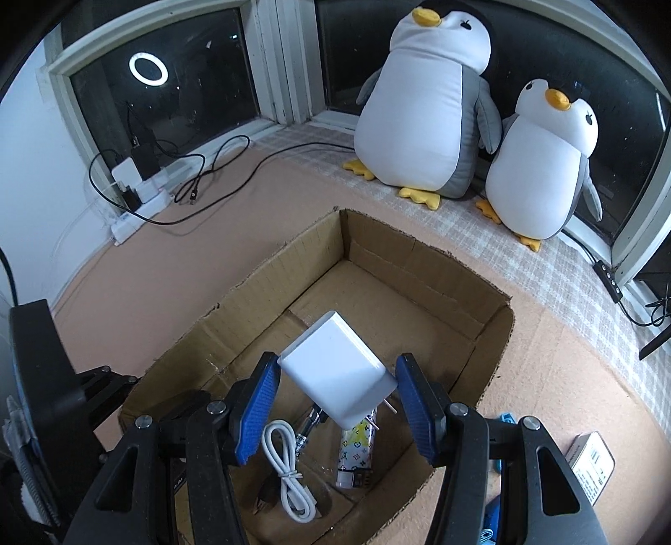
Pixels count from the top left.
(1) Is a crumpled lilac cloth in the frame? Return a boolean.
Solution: False
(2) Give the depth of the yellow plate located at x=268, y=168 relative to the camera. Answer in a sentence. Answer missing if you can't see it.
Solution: missing
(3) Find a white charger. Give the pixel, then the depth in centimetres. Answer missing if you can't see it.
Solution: x=335, y=369, 10.8 cm
